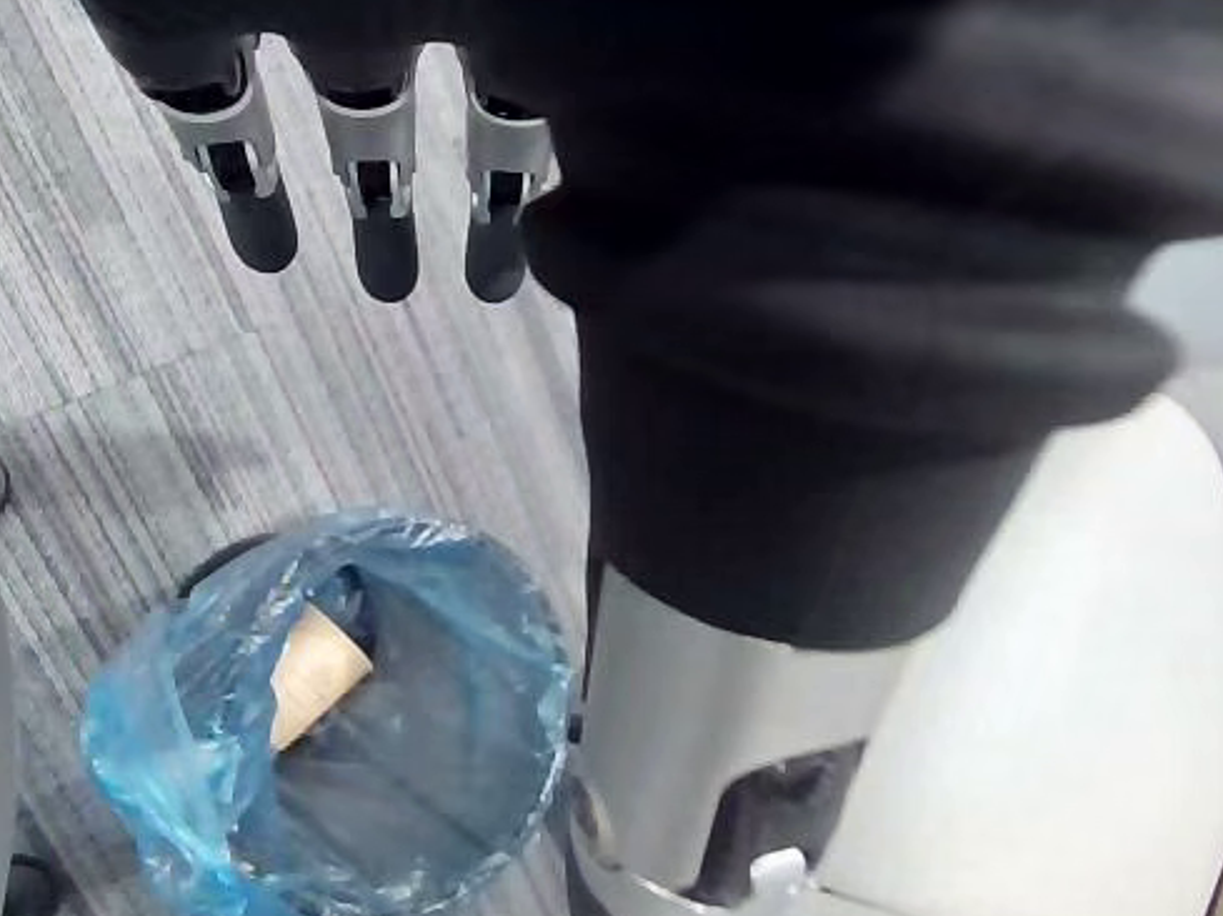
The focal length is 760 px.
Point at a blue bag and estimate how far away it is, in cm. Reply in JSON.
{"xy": [418, 787], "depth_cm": 48.9}
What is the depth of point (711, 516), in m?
0.07
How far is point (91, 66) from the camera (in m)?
0.53
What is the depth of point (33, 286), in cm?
50.8
